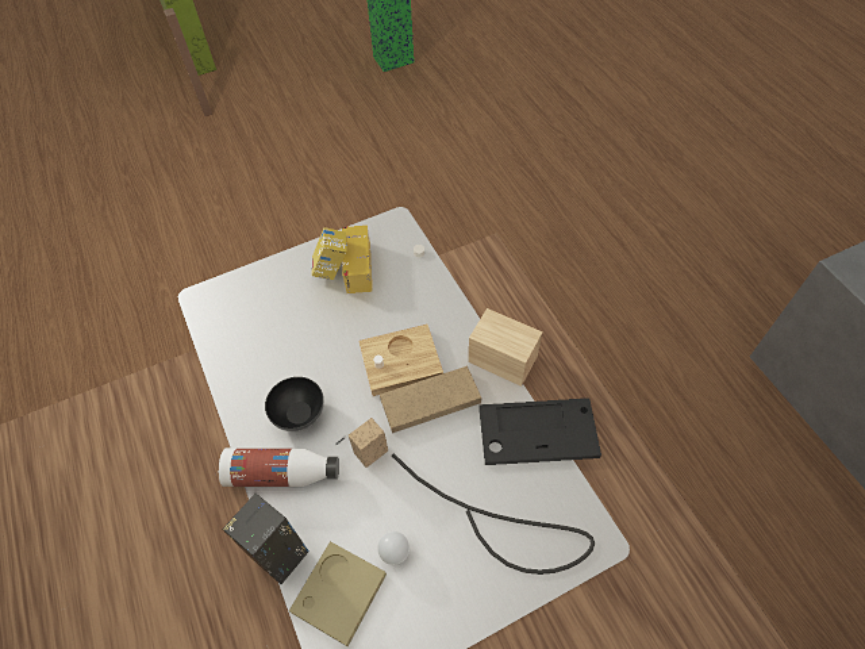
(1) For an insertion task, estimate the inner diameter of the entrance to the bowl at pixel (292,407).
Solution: roughly 7.9 cm
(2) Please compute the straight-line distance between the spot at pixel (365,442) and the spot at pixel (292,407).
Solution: roughly 15.6 cm
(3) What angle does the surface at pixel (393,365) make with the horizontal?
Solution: roughly 0 deg
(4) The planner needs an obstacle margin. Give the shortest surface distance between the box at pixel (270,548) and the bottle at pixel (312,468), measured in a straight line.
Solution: roughly 4.9 cm
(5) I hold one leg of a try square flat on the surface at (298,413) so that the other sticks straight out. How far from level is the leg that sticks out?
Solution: roughly 90 deg
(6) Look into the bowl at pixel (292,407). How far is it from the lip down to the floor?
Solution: roughly 3.3 cm
